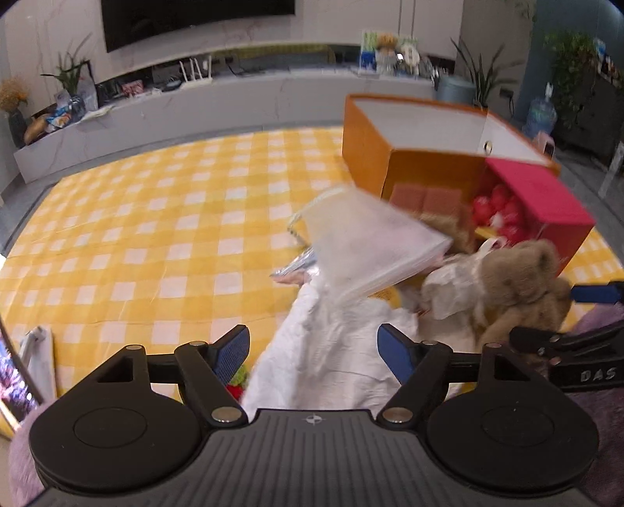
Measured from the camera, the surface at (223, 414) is 2.4 inches away.
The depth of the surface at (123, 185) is 17.9 inches.
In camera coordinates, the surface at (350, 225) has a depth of 10.0 inches.
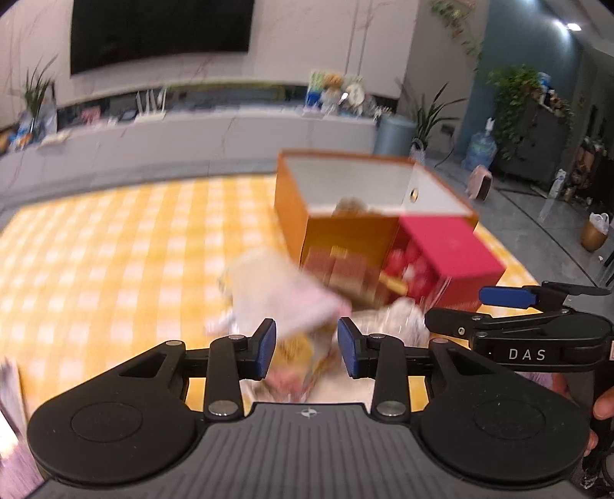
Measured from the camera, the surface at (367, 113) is 73.9 inches away.
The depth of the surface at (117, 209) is 19.0 inches.
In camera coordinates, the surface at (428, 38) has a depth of 63.7 inches.
